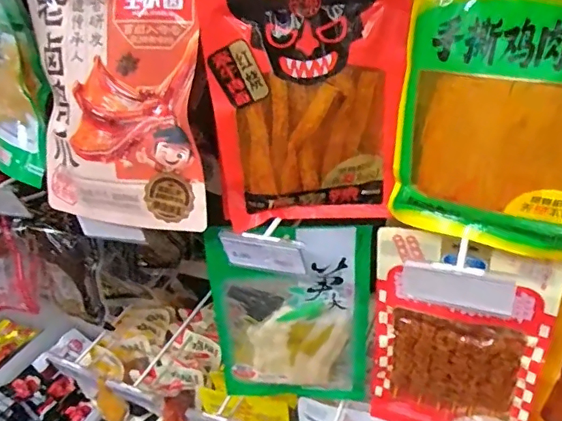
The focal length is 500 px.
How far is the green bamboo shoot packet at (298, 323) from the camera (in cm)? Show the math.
Endpoints: (287, 227), (287, 394)
Real size ≈ 19.0 cm
Size in the image = 394 - 227 = 167 px
Distance from the camera = focal length × real size / size in the image = 500 × 19.0 / 167 = 56.9 cm
